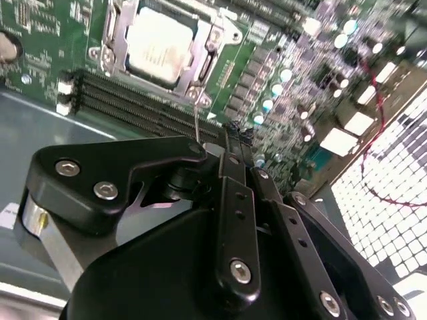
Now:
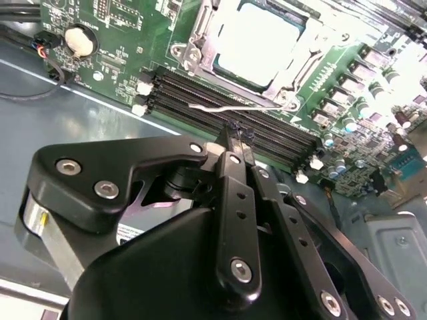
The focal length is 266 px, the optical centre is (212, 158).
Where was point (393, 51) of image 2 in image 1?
[280, 48]
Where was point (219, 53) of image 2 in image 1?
[128, 54]
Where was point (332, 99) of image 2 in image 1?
[238, 94]
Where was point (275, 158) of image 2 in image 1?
hidden
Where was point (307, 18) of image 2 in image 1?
[197, 20]
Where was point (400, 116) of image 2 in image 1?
[300, 108]
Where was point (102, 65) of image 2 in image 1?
[29, 68]
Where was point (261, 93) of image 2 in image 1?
[172, 90]
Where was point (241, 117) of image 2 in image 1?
[161, 115]
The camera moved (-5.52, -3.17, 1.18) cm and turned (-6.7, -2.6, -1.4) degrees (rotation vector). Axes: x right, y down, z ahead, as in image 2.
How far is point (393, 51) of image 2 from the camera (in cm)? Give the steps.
In image 1: (280, 48)
Lens distortion: small
With the camera's turn undone = (280, 48) rotated by (6.7, 2.6, 1.4) degrees = (301, 10)
Parallax in x = 301 − 393 = -92 px
Pixels from centre = 301 − 212 = 89 px
Depth = (focal length × move right − pixels from centre × move ahead) ÷ parallax = (266 × (-5.52) − 89 × 1.18) ÷ (-92) = (-1468.32 − 105.02) ÷ (-92) = -1573.34 ÷ (-92) = 17.1 cm
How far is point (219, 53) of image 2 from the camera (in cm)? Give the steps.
In image 1: (128, 54)
Lens distortion: small
With the camera's turn undone = (128, 54) rotated by (6.7, 2.6, 1.4) degrees = (140, 16)
Parallax in x = 140 − 219 = -79 px
Pixels from centre = 140 − 212 = -72 px
Depth = (focal length × move right − pixels from centre × move ahead) ÷ parallax = (266 × (-5.52) − (-72) × 1.18) ÷ (-79) = (-1468.32 − (-84.96)) ÷ (-79) = -1383.36 ÷ (-79) = 17.5 cm
